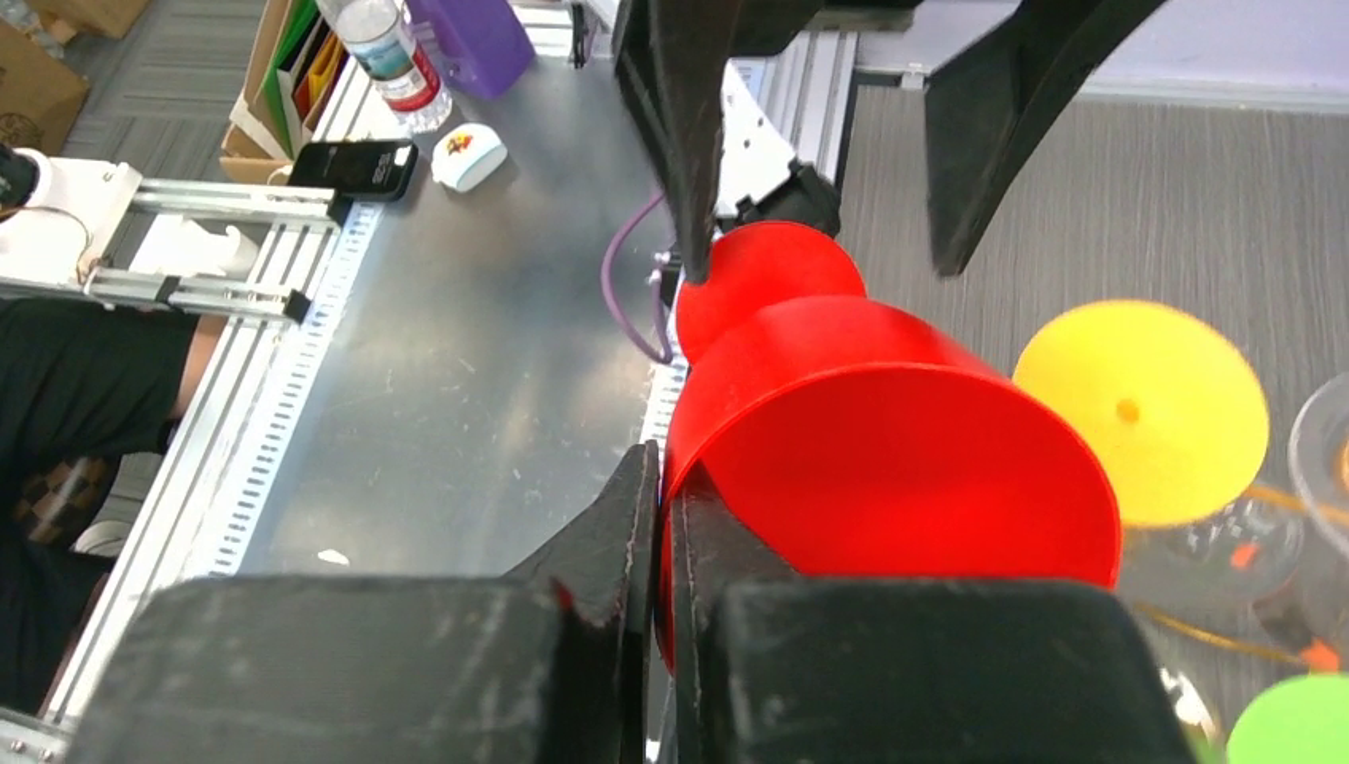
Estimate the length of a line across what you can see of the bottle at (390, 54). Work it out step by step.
Actual span ≈ 5.8 cm
Edges: (365, 72), (414, 39)
Apparent span = √((414 - 365)² + (72 - 39)²) = 59 px
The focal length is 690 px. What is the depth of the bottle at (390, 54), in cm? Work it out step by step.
Depth = focal length · actual span / apparent span = 690 · 5.8 / 59 = 67.8 cm
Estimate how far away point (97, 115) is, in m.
2.064
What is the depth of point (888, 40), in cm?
71.9
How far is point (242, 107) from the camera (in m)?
1.123
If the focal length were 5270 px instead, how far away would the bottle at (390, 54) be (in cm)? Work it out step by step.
Depth = focal length · actual span / apparent span = 5270 · 5.8 / 59 = 518.1 cm
